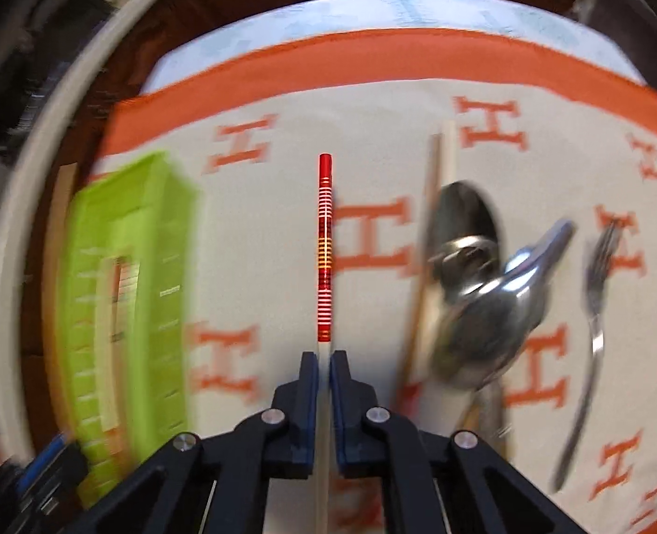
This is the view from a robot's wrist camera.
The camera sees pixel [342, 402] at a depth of 86 mm.
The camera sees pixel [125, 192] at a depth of 175 mm.
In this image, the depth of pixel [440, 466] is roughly 61 mm.
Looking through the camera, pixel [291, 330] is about 148 mm away.
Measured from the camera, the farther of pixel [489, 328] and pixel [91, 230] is pixel [91, 230].
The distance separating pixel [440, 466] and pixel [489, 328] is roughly 65 mm.
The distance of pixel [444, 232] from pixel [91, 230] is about 260 mm.
